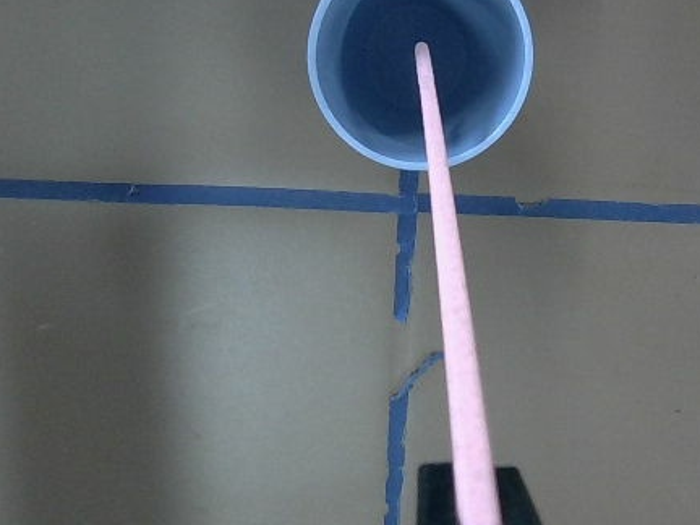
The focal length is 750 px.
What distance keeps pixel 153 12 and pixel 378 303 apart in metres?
0.18

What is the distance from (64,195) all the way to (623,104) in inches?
11.19

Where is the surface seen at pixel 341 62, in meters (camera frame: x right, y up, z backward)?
(-0.004, 0.083, -0.311)

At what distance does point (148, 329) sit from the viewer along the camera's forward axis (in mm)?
412

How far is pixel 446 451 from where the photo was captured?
41.6 cm

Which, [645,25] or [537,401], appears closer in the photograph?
[645,25]

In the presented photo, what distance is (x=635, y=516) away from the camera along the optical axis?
0.42m

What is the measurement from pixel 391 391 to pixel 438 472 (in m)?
0.26

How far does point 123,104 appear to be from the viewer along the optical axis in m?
0.38

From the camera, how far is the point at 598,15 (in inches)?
13.69

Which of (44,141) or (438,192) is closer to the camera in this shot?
(438,192)

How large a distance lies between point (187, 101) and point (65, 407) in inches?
7.20

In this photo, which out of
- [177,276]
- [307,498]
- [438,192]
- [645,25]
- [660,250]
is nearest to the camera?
[438,192]

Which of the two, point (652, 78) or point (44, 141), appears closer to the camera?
point (652, 78)

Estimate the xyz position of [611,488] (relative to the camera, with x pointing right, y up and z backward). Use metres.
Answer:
(0.146, -0.126, -0.414)

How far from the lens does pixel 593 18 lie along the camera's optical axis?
13.72 inches

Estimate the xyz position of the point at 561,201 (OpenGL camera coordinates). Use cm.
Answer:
(10.7, 3.1, -37.4)

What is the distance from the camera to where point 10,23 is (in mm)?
375

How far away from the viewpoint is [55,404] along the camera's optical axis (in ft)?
1.41

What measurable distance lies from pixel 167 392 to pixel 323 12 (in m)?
0.24

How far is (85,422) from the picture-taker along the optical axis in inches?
16.95

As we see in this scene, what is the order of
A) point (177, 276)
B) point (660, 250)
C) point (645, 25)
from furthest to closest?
point (177, 276), point (660, 250), point (645, 25)

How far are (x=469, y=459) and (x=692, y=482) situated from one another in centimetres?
32.2
